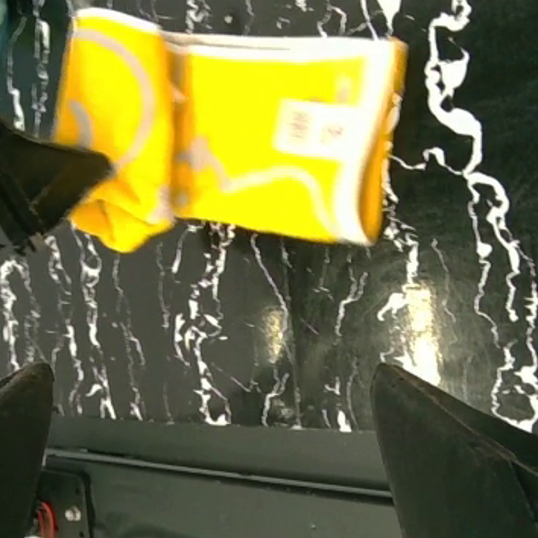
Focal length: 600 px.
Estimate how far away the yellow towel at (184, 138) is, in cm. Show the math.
Real span: about 20.8 cm
Edge pixels: (57, 125), (387, 160)
Span in pixels = sqrt((387 - 57)^2 + (160 - 125)^2) = 332 px
Distance from the camera = focal length * real span / span in pixels = 600 * 20.8 / 332 = 37.6 cm
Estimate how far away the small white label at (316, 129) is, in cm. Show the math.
Real span: about 4.9 cm
Edge pixels: (277, 126), (356, 133)
Span in pixels = sqrt((356 - 277)^2 + (133 - 126)^2) = 79 px
Distance from the camera = focal length * real span / span in pixels = 600 * 4.9 / 79 = 37.2 cm
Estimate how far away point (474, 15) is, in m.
0.313
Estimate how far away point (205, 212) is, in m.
0.395
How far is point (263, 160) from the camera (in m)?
0.368
